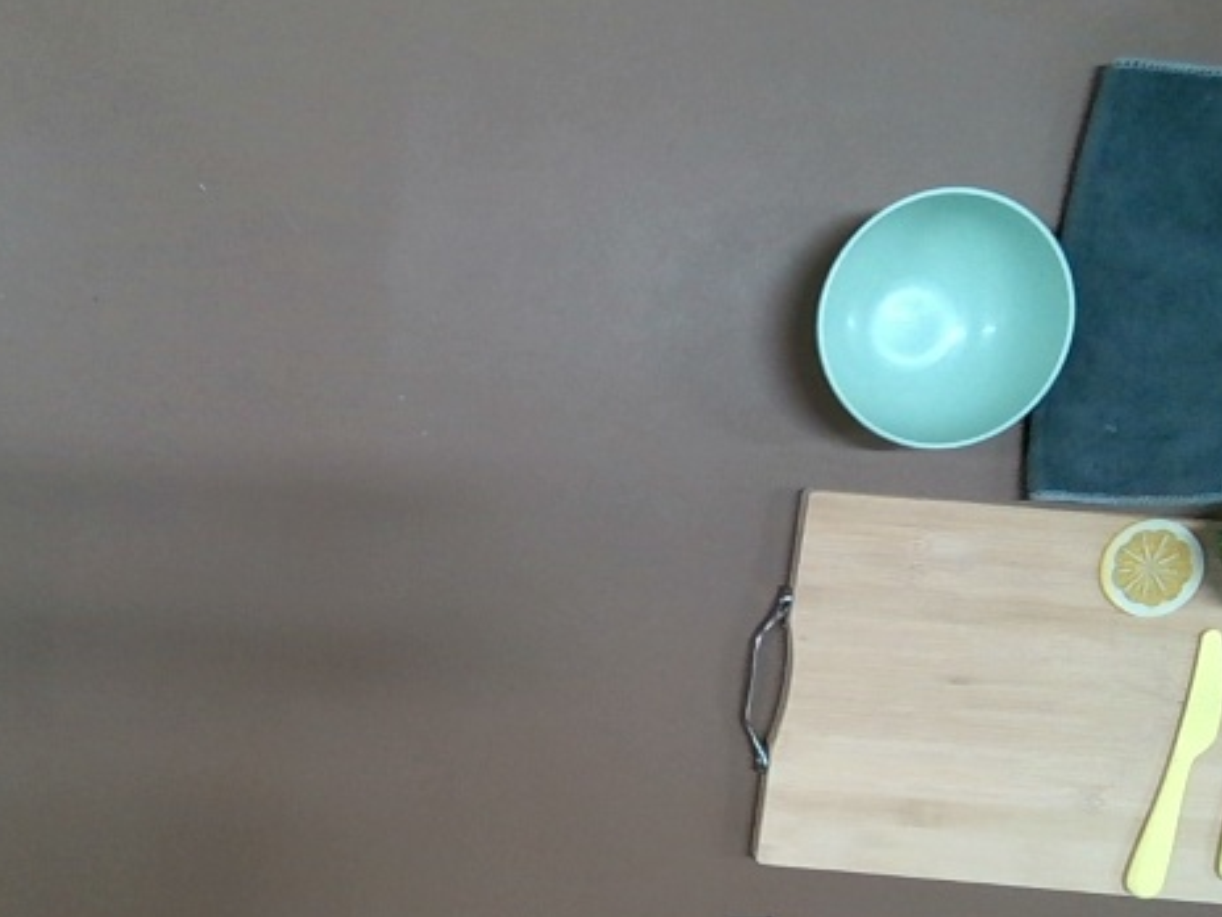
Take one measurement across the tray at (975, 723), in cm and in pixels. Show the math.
Real span: about 23.6 cm
Opposite edges: (1032, 885), (1066, 510)
Apparent span = sqrt((1066 - 1032)^2 + (885 - 510)^2) = 377 px
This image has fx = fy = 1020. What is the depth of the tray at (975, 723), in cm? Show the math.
Depth = focal length * real span / apparent span = 1020 * 23.6 / 377 = 63.9 cm
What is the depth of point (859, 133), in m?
0.56
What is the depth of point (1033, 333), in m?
0.54
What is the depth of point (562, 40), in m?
0.55
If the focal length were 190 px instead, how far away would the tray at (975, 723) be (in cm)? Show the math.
Depth = focal length * real span / apparent span = 190 * 23.6 / 377 = 11.9 cm
